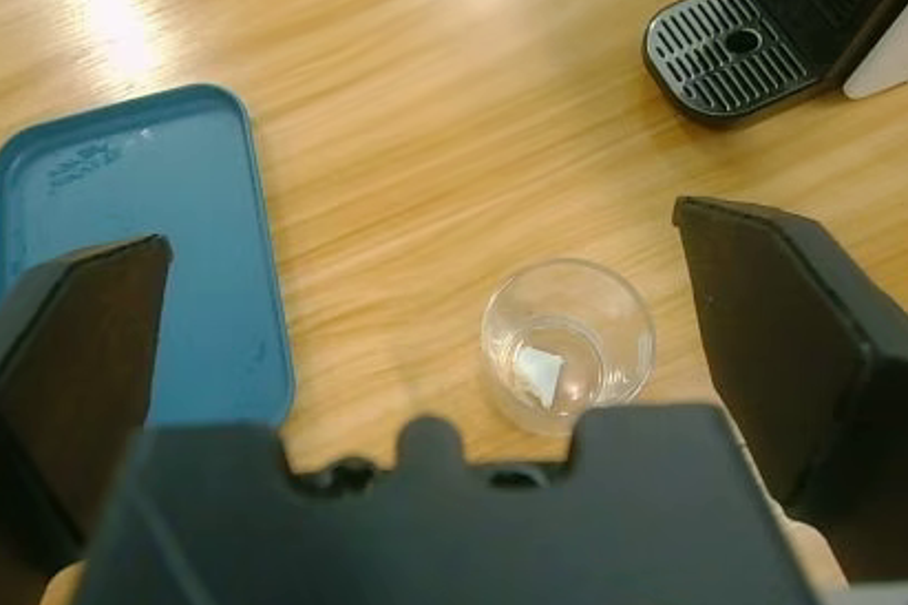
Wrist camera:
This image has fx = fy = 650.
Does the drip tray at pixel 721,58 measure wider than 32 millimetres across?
yes
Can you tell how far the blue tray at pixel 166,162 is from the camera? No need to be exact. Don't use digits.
four hundred sixteen millimetres
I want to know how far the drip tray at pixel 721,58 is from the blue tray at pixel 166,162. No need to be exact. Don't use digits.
three hundred forty-one millimetres
